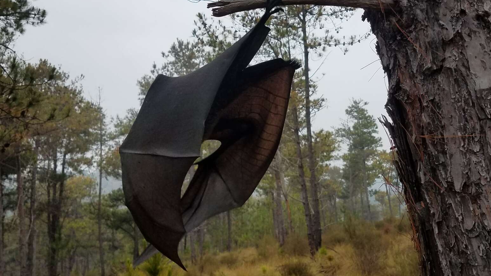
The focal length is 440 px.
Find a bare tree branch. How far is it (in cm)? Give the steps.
Pixel: (302, 0)
Endpoints: (207, 4), (394, 1)
Size in the image = sqrt((394 - 207)^2 + (4 - 1)^2) = 187 px
Real size: about 21.3 cm
Distance = focal length * real size / size in the image = 440 * 21.3 / 187 = 50.1 cm
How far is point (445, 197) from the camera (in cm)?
46.8
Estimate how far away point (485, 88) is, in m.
0.460
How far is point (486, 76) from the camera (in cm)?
46.2
